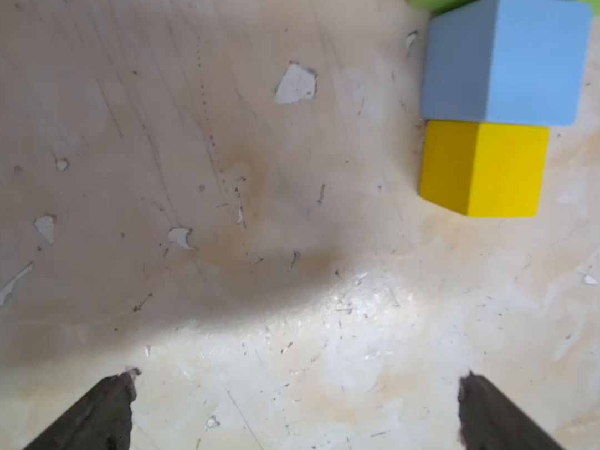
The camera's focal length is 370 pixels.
Measure the gap from the fingertips to the yellow cube at 481,171. Answer in centimeters.
7.8 cm.
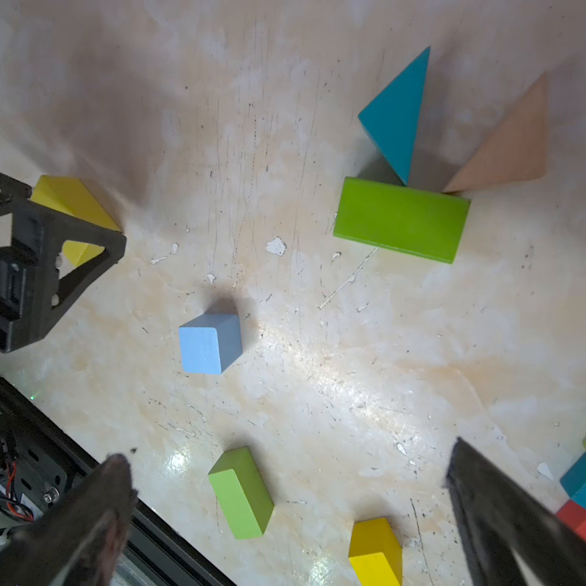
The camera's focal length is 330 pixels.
Measure the gap from the fingertips to the light blue cube at 209,336. Answer in centimeters.
12.9 cm.
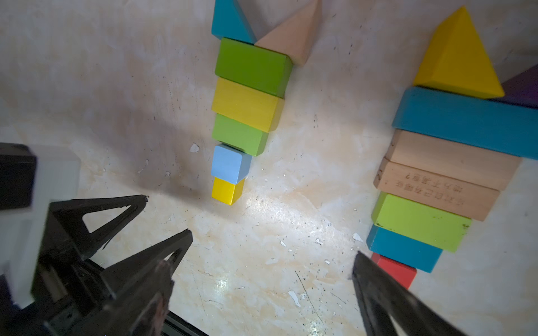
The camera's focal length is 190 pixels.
Measure the gap from the fingertips to the red block at 402,272. Answer in centimeters.
14.9 cm.
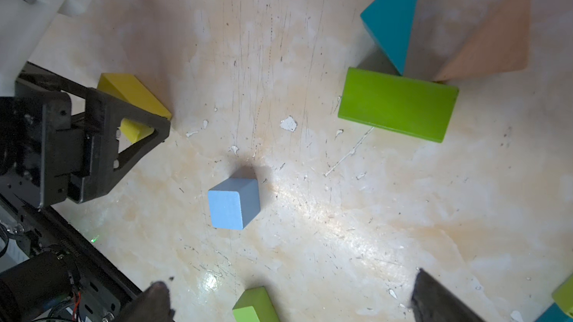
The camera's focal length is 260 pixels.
Measure the gap from the fingertips to the light blue cube at 235,195. Answer in centimeters.
11.4 cm.
